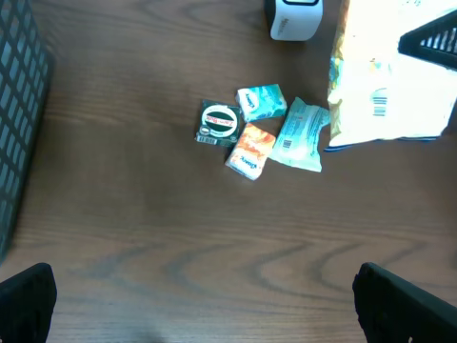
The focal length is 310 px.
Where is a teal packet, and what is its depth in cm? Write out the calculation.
Pixel: (262, 101)
Opposite edges: (240, 106), (283, 98)
Size in pixels = √((283 − 240)² + (106 − 98)²) = 44 px
Actual size ≈ 7.3 cm
Distance from the camera = focal length × actual size ÷ size in pixels = 310 × 7.3 ÷ 44 = 51.4 cm
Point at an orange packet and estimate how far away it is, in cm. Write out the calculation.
Pixel: (251, 151)
Opposite edges: (237, 143), (266, 159)
Size in pixels = √((266 − 237)² + (159 − 143)²) = 33 px
Actual size ≈ 5.0 cm
Distance from the camera = focal length × actual size ÷ size in pixels = 310 × 5.0 ÷ 33 = 47.0 cm
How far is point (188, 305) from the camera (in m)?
0.41
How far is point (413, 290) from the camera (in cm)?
7.3
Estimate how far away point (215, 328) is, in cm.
40.2
